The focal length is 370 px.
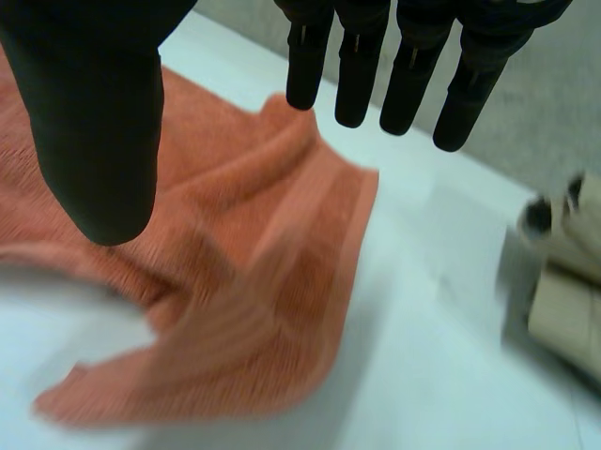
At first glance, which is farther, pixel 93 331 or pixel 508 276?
pixel 508 276

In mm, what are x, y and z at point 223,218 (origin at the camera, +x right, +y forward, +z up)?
(-54, 275, 2)

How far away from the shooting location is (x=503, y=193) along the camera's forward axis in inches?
21.39

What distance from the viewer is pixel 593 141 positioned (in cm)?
54.0

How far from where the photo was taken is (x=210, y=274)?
0.703 feet

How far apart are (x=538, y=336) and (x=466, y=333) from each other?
0.150 ft

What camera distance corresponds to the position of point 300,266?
26.3 cm

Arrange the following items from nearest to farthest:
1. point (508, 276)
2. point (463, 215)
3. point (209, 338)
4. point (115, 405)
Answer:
1. point (115, 405)
2. point (209, 338)
3. point (508, 276)
4. point (463, 215)

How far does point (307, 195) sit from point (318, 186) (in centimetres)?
2.1

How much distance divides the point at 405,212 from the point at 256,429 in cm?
26.9

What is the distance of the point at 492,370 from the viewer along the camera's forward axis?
25.2cm

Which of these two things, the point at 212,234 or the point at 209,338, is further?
the point at 212,234

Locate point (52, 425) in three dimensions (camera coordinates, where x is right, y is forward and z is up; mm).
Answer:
(-97, 145, -81)

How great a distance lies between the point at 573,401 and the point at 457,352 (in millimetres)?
88

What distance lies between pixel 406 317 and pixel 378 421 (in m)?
0.085

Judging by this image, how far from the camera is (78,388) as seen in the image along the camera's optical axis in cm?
15.6

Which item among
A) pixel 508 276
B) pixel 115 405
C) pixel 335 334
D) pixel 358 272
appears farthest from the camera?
pixel 508 276

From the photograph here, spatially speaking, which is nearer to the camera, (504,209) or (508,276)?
(508,276)

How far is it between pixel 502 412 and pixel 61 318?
25.8 centimetres

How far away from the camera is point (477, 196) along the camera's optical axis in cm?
49.2

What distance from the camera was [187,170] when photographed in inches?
11.71

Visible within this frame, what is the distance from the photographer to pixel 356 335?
23.5cm

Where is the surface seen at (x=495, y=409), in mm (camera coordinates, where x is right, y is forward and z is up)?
(123, 228, -117)
